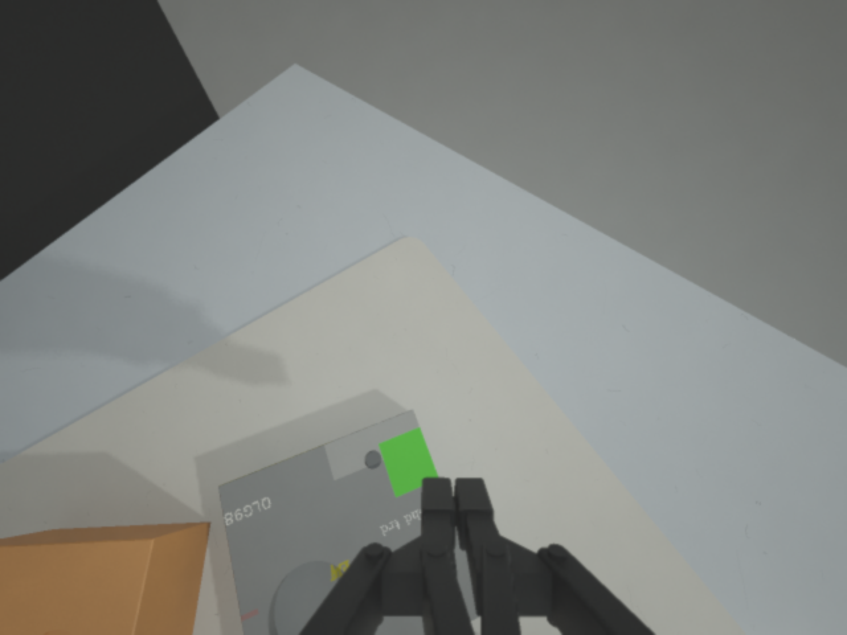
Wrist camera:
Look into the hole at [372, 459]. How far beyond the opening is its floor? 10mm
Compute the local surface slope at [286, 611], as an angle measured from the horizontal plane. 0 degrees
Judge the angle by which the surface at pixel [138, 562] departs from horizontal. 0 degrees
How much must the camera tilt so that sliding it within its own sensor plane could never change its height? 22 degrees
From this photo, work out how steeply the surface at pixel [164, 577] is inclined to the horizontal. 90 degrees
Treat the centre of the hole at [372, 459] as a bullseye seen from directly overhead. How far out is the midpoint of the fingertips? 36mm
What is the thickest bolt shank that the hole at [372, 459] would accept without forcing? 9mm
